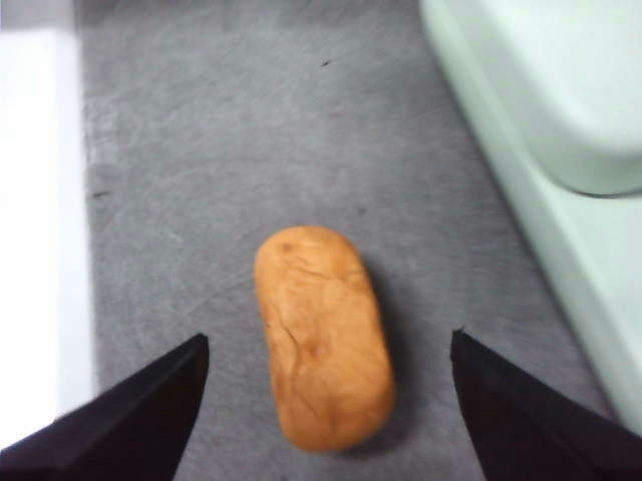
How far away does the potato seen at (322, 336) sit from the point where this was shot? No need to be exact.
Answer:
Approximately 17 centimetres.
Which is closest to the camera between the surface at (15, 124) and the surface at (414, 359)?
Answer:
That would be the surface at (414, 359).
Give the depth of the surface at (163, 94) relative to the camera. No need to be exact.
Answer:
29 centimetres from the camera.
